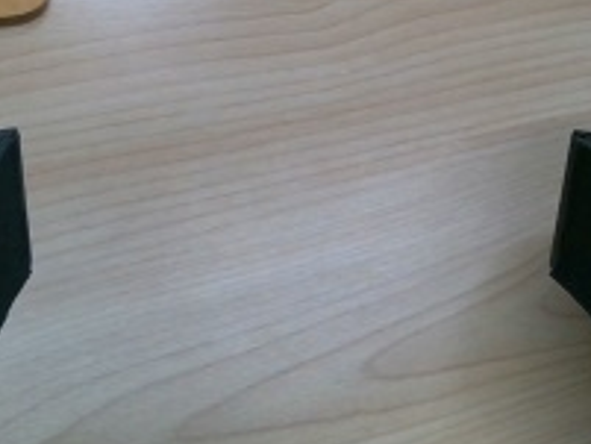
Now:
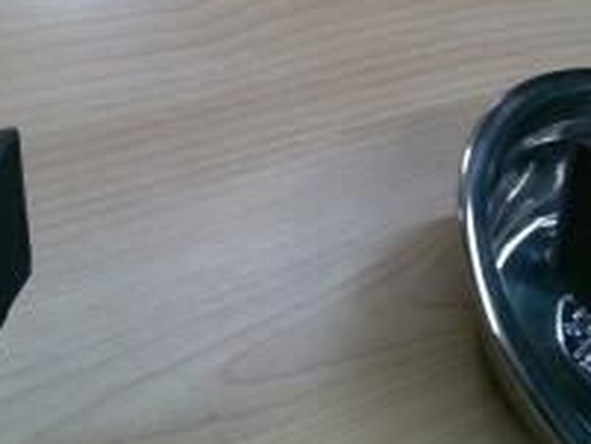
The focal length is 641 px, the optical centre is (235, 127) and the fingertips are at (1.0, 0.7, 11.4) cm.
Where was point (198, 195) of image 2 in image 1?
[331, 194]
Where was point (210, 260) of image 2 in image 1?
[348, 257]
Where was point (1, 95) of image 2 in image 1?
[139, 89]
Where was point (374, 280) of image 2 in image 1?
[506, 286]
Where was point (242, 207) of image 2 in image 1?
[374, 207]
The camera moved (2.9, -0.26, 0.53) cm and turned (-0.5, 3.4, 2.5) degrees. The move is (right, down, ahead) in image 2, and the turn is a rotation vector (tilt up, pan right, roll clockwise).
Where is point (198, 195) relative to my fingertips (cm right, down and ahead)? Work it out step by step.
Same point in image 1: (331, 194)
Lens distortion: small
With the camera's turn undone = (331, 194) rotated by (0.5, -3.4, -2.5) degrees = (295, 184)
Disparity in x = 295 − 198 = 97 px
Pixels from centre = 295 − 235 = 60 px
Depth = (focal length × move right − pixels from centre × move ahead) ÷ disparity = (641 × 2.9 − 60 × 0.53) ÷ 97 = (1858.9 − 31.8) ÷ 97 = 1827.1 ÷ 97 = 18.8 cm
Right of the camera = (x − centre x) × depth ÷ focal length = (198 − 235) × 18.8 ÷ 641 = -1.1 cm
Down from the camera = (y − centre y) × depth ÷ focal length = (195 − 127) × 18.8 ÷ 641 = 2.0 cm
Offset = (right, down, depth) − fingertips = (-1.1, 2.0, 18.8) − (1.0, 0.7, 11.4) = (-2.1, 1.3, 7.4) cm
Between the fingers? no
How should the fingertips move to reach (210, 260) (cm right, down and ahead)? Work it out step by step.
Same point in image 1: (348, 257)
Lens distortion: small
With the camera's turn undone = (348, 257) rotated by (0.5, -3.4, -2.5) degrees = (314, 246)
Disparity in x = 314 − 210 = 104 px
Pixels from centre = 314 − 235 = 79 px
Depth = (focal length × move right − pixels from centre × move ahead) ÷ disparity = (641 × 2.9 − 79 × 0.53) ÷ 104 = (1858.9 − 41.87) ÷ 104 = 1817.03 ÷ 104 = 17.5 cm
Right of the camera = (x − centre x) × depth ÷ focal length = (210 − 235) × 17.5 ÷ 641 = -0.7 cm
Down from the camera = (y − centre y) × depth ÷ focal length = (260 − 127) × 17.5 ÷ 641 = 3.6 cm
Offset = (right, down, depth) − fingertips = (-0.7, 3.6, 17.5) − (1.0, 0.7, 11.4) = (-1.7, 2.9, 6.1) cm
Between the fingers? no
